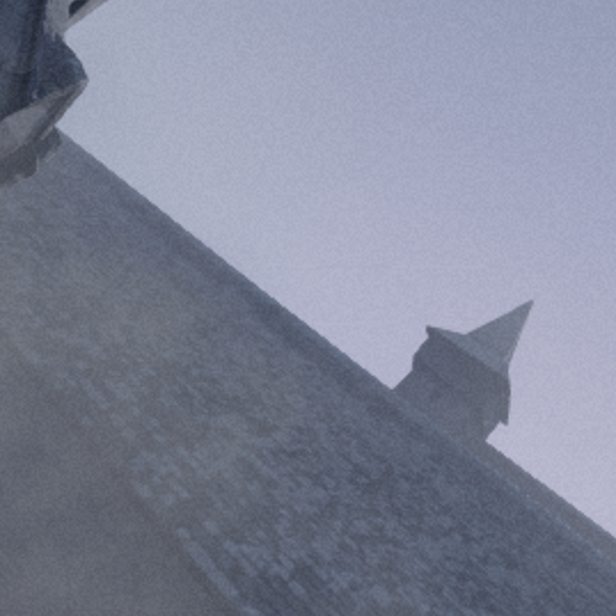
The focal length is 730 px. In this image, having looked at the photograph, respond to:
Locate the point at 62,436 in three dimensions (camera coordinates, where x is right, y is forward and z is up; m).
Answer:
(-4.90, 15.05, -2.44)

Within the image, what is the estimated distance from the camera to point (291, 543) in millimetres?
14345

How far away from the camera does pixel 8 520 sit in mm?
14377

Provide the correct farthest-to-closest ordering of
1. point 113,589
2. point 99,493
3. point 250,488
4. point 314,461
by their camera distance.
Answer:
point 314,461 → point 250,488 → point 99,493 → point 113,589

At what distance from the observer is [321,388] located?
66.2 feet

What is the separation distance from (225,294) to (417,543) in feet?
33.8

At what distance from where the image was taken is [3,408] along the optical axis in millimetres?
15687

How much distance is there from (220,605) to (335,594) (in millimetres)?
2176

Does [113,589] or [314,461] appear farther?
[314,461]

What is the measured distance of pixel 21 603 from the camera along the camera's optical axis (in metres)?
13.1

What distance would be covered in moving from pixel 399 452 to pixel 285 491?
13.9ft

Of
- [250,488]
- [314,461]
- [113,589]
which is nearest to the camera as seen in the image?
[113,589]

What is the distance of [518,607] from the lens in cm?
1527

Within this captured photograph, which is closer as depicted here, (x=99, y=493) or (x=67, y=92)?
(x=67, y=92)

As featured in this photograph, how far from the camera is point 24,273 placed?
62.6ft

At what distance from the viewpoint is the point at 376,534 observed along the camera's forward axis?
50.8 feet

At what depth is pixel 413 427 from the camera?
2017cm

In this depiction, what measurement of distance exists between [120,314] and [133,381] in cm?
306

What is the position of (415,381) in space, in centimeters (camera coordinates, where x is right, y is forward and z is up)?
(473, 3323, -298)

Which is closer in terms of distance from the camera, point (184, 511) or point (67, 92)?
point (67, 92)

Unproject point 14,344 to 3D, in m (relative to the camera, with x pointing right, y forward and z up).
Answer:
(-6.45, 16.27, -0.69)

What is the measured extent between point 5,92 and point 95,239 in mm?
17646

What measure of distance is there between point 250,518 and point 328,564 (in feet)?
5.40
